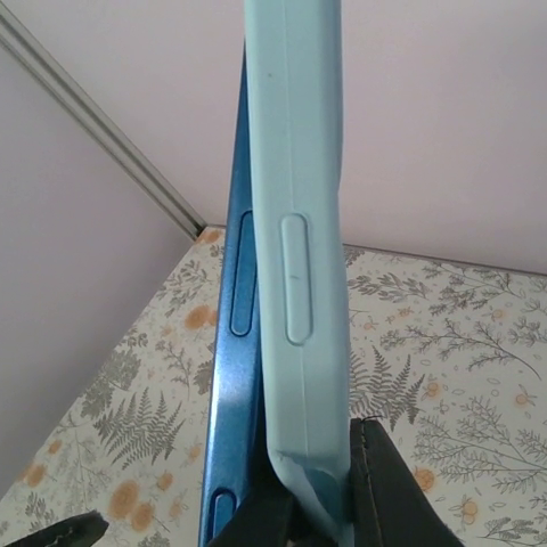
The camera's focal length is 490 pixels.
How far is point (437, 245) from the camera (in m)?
0.534
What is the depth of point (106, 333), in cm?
76.5
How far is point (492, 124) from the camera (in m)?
0.361
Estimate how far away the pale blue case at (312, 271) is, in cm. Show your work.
Actual size ≈ 1.2 cm
Opposite edges: (258, 273), (344, 271)
Size in pixels = √((344 − 258)² + (273 − 271)²) = 86 px
Distance = focal length × actual size ÷ size in pixels = 490 × 1.2 ÷ 86 = 6.8 cm
